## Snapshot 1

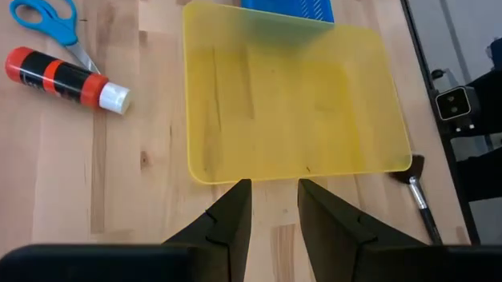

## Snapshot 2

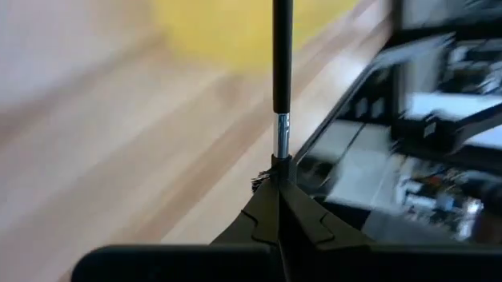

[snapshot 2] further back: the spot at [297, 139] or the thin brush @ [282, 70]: the spot at [297, 139]
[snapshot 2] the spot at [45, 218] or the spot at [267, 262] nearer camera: the spot at [267, 262]
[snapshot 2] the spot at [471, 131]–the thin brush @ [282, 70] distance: 69.8 centimeters
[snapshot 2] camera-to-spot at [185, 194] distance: 20.1 centimeters
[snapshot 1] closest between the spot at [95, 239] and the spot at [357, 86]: the spot at [95, 239]
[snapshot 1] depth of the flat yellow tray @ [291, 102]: 34.4 centimeters
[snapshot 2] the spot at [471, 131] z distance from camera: 58.4 centimeters
